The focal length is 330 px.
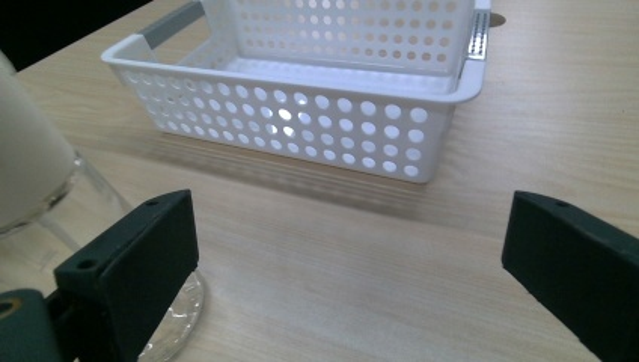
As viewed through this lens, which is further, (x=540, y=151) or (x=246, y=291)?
(x=540, y=151)

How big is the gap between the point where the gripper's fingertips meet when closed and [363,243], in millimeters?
92

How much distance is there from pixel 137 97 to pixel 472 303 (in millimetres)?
275

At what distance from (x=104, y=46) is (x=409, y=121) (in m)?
0.478

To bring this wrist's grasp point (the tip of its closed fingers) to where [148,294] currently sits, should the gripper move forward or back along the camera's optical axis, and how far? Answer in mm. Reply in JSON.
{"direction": "back", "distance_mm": 44}

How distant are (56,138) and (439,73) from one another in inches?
11.75

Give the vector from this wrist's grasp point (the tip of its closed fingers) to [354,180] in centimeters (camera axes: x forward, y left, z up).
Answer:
(12.2, -1.7, 0.7)

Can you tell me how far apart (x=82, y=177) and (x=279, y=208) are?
125 millimetres

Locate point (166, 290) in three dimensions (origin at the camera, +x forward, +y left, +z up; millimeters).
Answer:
(75, 35, -25)

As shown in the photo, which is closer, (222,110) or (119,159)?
(222,110)

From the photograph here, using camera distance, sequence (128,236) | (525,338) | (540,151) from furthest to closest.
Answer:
(540,151) > (525,338) > (128,236)

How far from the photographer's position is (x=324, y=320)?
6.59 inches

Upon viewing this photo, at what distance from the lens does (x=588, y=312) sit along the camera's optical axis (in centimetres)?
6.7

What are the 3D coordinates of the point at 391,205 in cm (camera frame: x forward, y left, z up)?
(21.5, -4.7, -1.7)

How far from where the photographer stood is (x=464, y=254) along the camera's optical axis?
0.609 ft

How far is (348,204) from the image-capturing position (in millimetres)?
219

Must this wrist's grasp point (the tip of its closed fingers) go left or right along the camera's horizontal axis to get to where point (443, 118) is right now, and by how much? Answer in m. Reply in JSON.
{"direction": "right", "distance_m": 0.057}

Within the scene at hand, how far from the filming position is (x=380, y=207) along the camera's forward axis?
21.5 centimetres

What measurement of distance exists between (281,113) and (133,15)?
491 mm

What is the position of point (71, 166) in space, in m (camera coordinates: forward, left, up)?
(0.108, 0.082, 0.005)

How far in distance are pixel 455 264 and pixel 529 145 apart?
122 mm

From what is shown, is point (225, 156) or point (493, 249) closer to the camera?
point (493, 249)

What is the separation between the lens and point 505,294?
168 millimetres

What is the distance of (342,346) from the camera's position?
0.519ft

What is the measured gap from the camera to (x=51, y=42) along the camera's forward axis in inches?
41.20

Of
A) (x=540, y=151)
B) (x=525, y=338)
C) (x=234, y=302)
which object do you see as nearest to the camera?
(x=525, y=338)

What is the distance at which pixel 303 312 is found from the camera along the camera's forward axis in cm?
17.1
